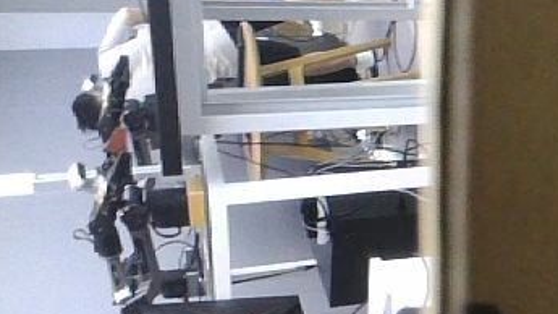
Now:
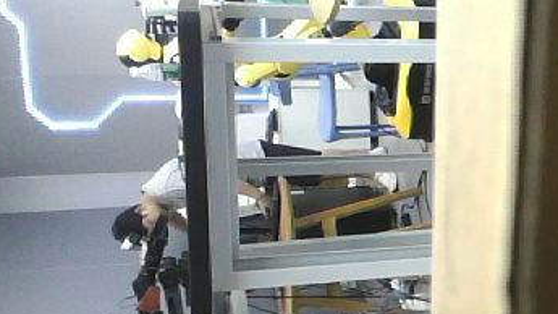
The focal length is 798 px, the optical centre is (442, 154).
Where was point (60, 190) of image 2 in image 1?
[10, 28]
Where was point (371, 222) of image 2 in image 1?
[338, 72]
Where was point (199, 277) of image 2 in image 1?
[168, 120]
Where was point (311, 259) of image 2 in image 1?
[278, 106]
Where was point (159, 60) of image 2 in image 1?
out of view
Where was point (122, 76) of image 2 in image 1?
out of view
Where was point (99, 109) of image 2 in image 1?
out of view
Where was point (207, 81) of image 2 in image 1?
out of view
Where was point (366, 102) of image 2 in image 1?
out of view
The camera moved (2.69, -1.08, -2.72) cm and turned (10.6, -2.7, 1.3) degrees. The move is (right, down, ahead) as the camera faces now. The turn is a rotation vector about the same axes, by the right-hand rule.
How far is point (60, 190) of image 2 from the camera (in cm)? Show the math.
Same point in image 1: (10, 28)
Lens distortion: small
Corrected for the turn = (10, 28) rotated by (-10.6, 2.7, -1.3) degrees = (61, 187)
Disparity in y = 187 - 190 = -3 px, too small to triangulate
Estimated depth ~ 527.3 cm
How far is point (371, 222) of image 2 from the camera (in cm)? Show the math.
Same point in image 1: (338, 72)
Lens distortion: small
Corrected for the turn = (338, 72) rotated by (-10.6, 2.7, -1.3) degrees = (376, 222)
Disparity in x = 376 - 371 = 5 px, too small to triangulate
Estimated depth ~ 375.0 cm
